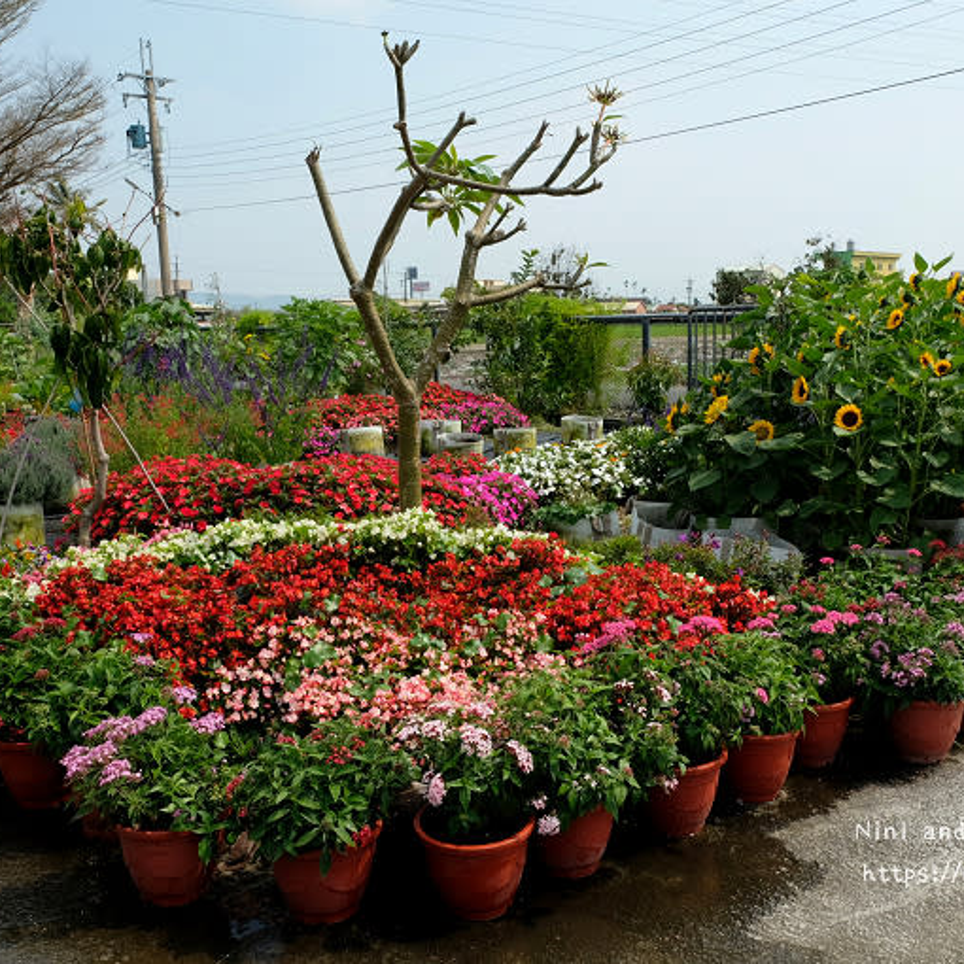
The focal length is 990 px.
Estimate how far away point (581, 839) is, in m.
2.756
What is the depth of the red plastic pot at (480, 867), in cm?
257.0
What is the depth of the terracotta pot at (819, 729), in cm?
343.6
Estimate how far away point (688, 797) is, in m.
2.963
